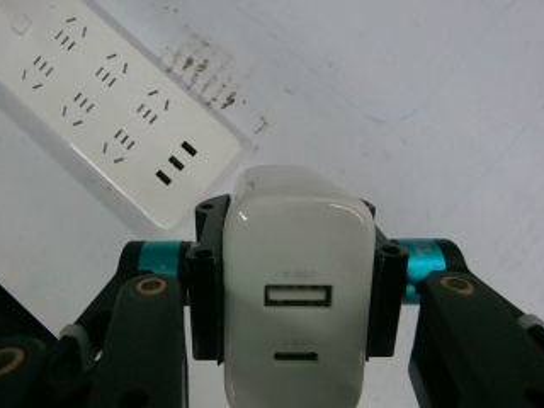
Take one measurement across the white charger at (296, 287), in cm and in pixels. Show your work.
Real size ~ 3.0 cm
Edge pixels: (225, 287), (369, 287)
Apparent size = 369 - 225 = 144 px
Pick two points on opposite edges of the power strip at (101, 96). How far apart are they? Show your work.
Real size ~ 8.4 cm
Edge pixels: (64, 138), (140, 54)
Apparent size = sqrt((140 - 64)**2 + (138 - 54)**2) = 113 px
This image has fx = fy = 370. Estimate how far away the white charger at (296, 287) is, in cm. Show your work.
Distance = focal length * real size / apparent size = 370 * 3.0 / 144 = 7.7 cm
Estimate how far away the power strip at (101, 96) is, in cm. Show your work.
Distance = focal length * real size / apparent size = 370 * 8.4 / 113 = 27.5 cm
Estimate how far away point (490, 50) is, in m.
0.284
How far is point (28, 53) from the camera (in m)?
0.272
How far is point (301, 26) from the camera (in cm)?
29.4
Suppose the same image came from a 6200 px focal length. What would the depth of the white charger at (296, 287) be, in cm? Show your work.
Distance = focal length * real size / apparent size = 6200 * 3.0 / 144 = 129.2 cm
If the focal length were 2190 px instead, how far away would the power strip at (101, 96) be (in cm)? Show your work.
Distance = focal length * real size / apparent size = 2190 * 8.4 / 113 = 162.8 cm
